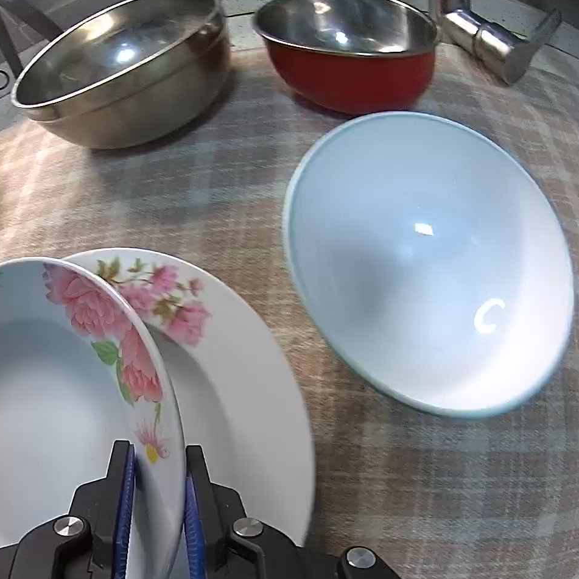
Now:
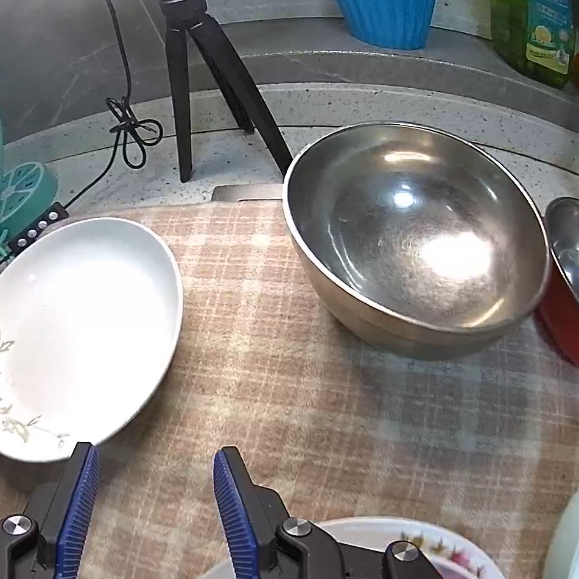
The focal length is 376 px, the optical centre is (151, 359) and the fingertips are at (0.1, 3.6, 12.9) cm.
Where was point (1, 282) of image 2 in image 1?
out of view
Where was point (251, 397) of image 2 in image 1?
[27, 219]
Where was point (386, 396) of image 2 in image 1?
[120, 184]
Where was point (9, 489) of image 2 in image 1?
out of view
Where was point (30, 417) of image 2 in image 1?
out of view
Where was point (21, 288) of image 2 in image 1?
out of view
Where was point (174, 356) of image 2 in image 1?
out of view
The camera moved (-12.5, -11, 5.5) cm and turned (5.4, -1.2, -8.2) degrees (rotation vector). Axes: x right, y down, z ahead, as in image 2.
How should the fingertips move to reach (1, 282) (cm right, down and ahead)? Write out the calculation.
Same point in image 1: out of view, so can't triangulate
Estimated depth ≈ 29.0 cm
Right of the camera ≈ -12.5 cm
Down from the camera ≈ -6.4 cm
Offset = (right, down, depth) − fingertips = (-12.5, -6.4, 29.0) − (0.1, 3.6, 12.9) = (-12.6, -10.0, 16.1) cm
Between the fingers? no
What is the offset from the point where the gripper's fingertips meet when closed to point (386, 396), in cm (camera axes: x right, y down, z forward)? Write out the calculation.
Same point in image 1: (120, 184)
Lens distortion: too large to triangulate
Estimated depth ≈ 17.2 cm
Right of the camera ≈ 12.5 cm
Down from the camera ≈ 1.9 cm
Offset = (right, down, depth) − fingertips = (12.5, 1.9, 17.2) − (0.1, 3.6, 12.9) = (12.4, -1.7, 4.3) cm
Between the fingers? no
